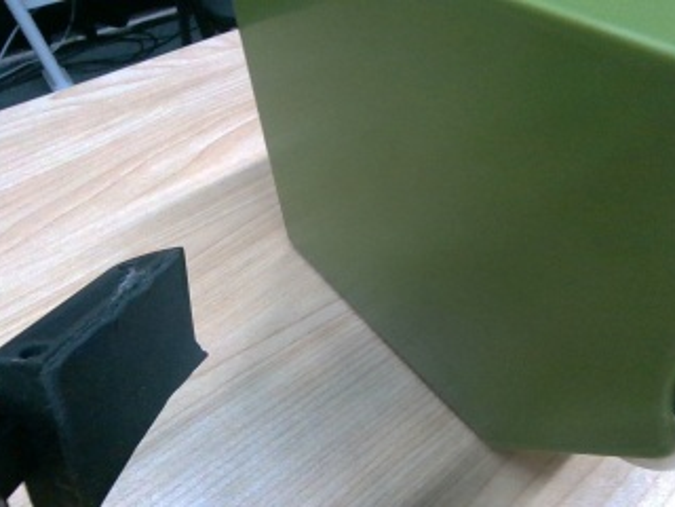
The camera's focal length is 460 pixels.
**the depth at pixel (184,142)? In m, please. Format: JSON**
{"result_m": 0.267}

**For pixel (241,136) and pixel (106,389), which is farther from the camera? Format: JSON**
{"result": "pixel (241,136)"}

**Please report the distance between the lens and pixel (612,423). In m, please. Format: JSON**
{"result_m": 0.086}

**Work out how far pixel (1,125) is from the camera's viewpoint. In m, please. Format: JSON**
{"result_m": 0.293}

